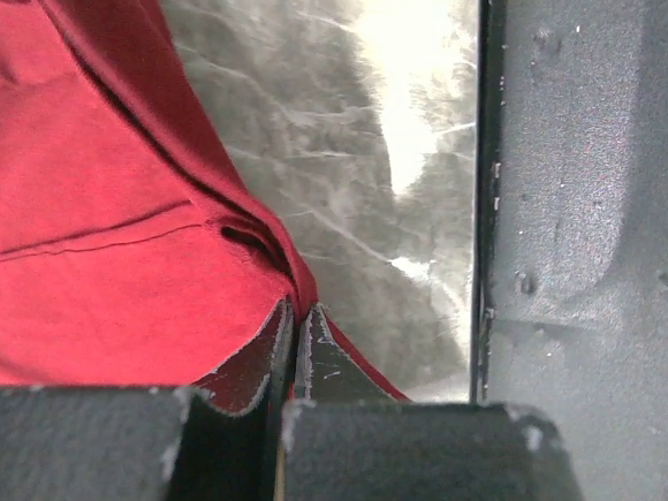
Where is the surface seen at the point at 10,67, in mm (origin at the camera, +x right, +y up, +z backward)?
(-145, 82, -197)

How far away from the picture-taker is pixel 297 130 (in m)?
0.17

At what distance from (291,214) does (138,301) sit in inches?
4.02

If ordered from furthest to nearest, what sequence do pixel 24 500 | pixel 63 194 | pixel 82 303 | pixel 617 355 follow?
pixel 82 303 > pixel 63 194 > pixel 617 355 > pixel 24 500

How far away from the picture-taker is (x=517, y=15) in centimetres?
13.1

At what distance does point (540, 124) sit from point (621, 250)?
0.05 m

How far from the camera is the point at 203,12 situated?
16.4cm

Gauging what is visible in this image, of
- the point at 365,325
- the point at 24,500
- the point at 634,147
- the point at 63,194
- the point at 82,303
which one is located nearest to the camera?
the point at 24,500

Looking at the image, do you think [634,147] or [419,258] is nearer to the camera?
[634,147]

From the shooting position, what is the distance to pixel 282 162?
0.572 feet

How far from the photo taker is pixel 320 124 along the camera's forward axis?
16.4 centimetres

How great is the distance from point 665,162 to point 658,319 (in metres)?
0.05

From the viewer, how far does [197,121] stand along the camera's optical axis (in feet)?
0.55

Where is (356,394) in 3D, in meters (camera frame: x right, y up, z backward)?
(0.004, -0.025, -0.076)

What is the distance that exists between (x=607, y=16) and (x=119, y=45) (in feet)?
0.49

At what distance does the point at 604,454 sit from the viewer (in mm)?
166

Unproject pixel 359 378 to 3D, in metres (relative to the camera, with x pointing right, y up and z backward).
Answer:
(0.005, -0.024, -0.084)

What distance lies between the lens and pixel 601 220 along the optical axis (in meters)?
0.14

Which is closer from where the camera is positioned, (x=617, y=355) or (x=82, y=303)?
(x=617, y=355)

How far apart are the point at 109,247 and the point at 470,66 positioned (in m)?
0.18

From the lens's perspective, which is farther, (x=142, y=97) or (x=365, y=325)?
(x=365, y=325)

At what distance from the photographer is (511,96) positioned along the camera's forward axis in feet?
0.45
